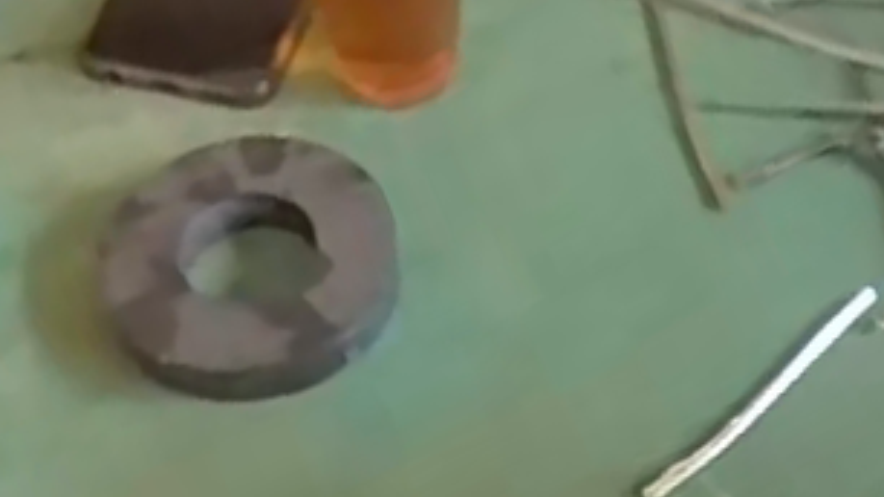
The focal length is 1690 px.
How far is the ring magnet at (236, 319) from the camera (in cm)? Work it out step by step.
Edge pixels: (98, 267), (399, 267)
True span ≈ 9.8 cm
Span in pixels = 399 − 98 = 301 px
Depth = focal length × true span ÷ span in pixels = 1690 × 9.8 ÷ 301 = 55.0 cm
